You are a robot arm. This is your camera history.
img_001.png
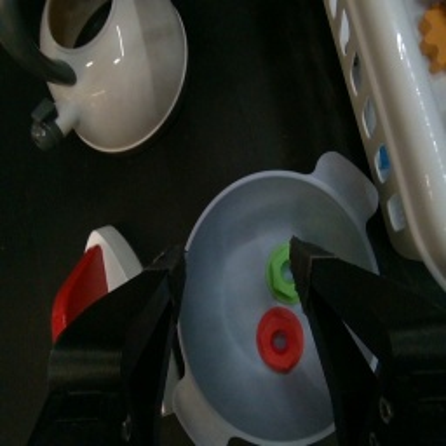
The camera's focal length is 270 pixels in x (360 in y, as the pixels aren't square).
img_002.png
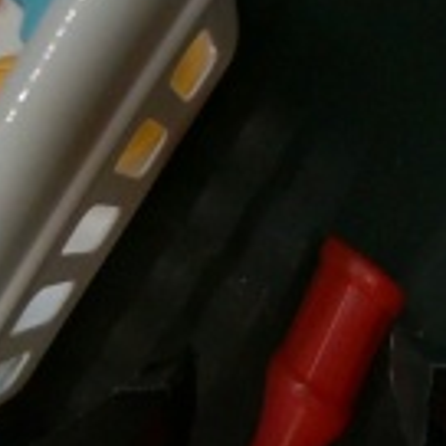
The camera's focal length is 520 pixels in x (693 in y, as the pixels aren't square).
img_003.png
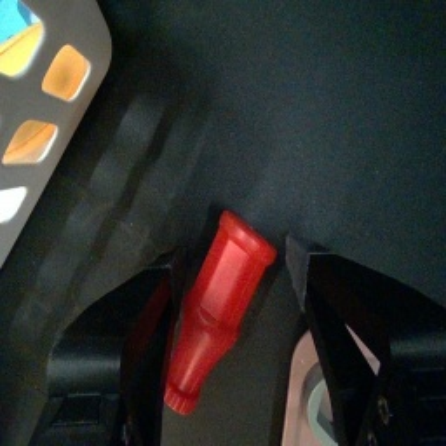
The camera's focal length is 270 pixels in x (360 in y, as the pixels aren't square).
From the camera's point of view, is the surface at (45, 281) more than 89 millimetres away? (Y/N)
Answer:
Y.
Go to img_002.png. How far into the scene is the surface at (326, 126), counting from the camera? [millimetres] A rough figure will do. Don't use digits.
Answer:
One hundred fifty-seven millimetres.
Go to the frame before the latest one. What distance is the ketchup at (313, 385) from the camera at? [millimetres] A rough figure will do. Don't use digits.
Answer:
One hundred thirty-five millimetres.
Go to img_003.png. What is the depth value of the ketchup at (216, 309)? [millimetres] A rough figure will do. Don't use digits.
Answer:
One hundred eight millimetres.
